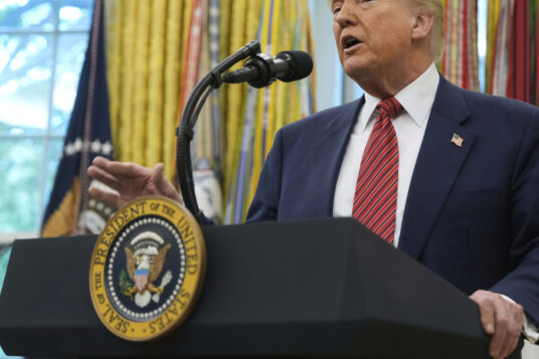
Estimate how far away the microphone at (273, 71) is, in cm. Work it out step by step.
Edge pixels: (222, 79), (312, 60)
True size across the view: about 13.9 cm
Apparent size = sqrt((312 - 222)^2 + (79 - 60)^2) = 92 px
Focal length: about 1250 px
Depth = focal length * true size / apparent size = 1250 * 13.9 / 92 = 188.9 cm
